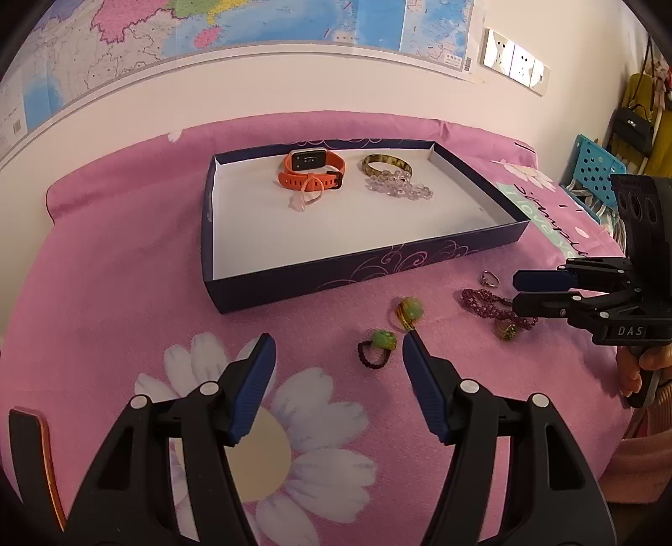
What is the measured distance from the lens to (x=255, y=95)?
28.4 cm

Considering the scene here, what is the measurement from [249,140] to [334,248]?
0.752ft

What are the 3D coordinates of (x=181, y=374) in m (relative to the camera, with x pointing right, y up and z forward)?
(-0.091, -0.060, 0.120)

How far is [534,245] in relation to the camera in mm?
236

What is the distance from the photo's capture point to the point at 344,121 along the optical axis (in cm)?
33.6

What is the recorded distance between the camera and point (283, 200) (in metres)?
0.234

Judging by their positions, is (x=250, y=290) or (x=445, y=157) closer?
(x=250, y=290)

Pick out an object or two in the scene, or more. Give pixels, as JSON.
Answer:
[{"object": "pink cloth", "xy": [105, 273]}, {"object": "green-bead ring", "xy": [378, 351]}]

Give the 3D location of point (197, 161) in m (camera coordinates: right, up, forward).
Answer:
(-0.194, 0.151, 0.295)

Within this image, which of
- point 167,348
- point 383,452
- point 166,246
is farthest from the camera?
point 166,246

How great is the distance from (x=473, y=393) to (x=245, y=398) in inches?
3.04

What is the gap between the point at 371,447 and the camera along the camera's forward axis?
108 mm

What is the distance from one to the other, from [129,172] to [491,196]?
48.1 centimetres

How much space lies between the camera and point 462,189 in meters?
0.293

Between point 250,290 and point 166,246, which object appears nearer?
point 250,290

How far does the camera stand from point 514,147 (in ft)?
1.489

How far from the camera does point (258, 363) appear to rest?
95 mm

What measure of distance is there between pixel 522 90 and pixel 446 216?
47.9 centimetres
